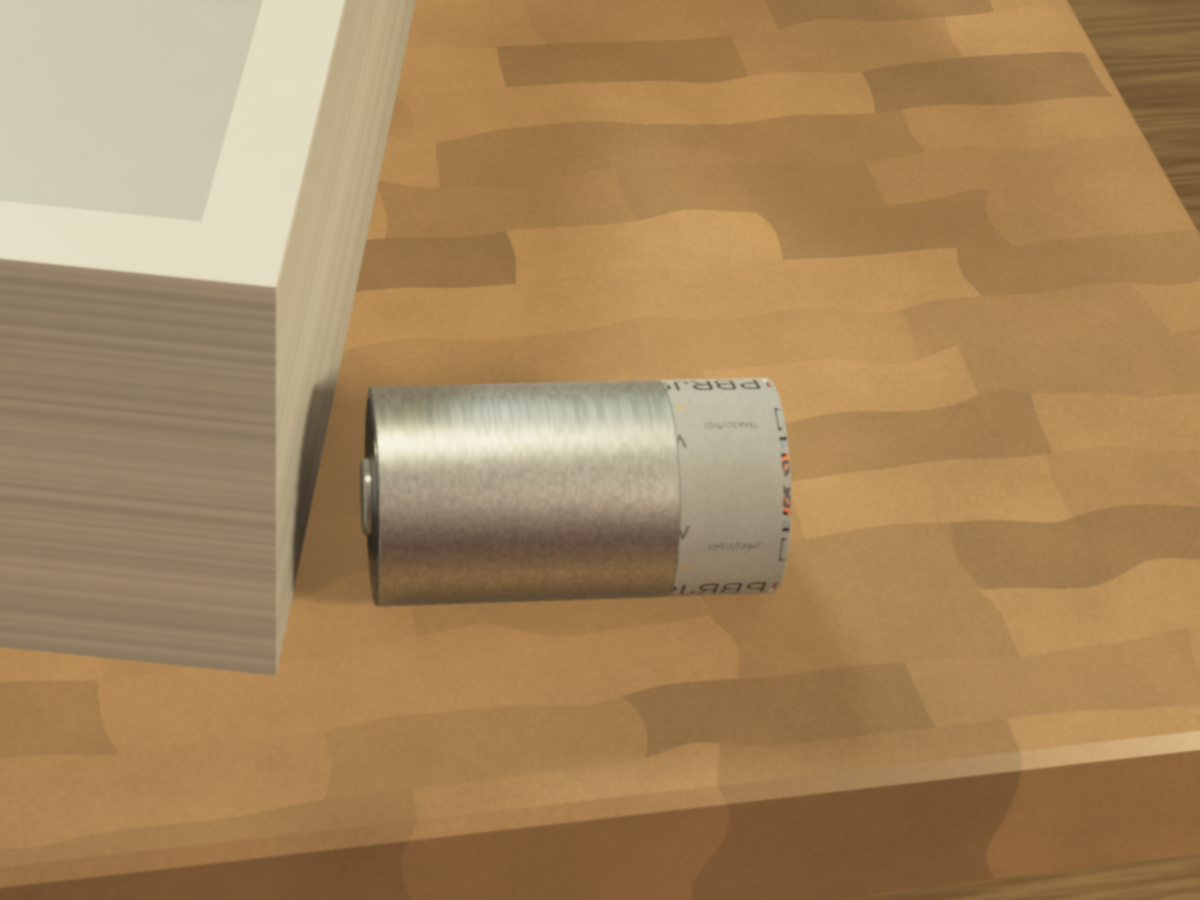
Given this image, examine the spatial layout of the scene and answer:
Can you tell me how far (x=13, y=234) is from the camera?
0.369 m

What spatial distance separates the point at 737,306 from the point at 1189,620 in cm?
9.7

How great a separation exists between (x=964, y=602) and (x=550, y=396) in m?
0.075

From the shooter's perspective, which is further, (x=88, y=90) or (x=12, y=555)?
(x=88, y=90)

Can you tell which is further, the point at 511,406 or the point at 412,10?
the point at 412,10

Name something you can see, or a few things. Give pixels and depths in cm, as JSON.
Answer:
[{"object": "battery", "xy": [575, 491], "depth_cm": 41.0}]

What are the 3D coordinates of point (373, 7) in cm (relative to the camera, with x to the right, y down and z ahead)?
(-3.7, -7.2, 46.0)

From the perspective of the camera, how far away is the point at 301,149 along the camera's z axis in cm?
38.7

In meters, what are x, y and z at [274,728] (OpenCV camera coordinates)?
(-0.047, 0.040, 0.409)

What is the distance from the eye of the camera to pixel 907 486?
457mm

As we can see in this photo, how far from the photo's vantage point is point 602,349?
476mm

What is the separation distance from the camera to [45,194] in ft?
1.606

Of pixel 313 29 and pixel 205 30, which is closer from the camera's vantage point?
pixel 313 29

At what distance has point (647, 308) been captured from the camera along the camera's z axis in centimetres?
48.5

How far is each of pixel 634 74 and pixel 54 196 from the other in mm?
114

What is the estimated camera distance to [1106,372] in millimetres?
482

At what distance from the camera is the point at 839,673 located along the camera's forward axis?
0.426 m

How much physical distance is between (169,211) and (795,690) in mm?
146
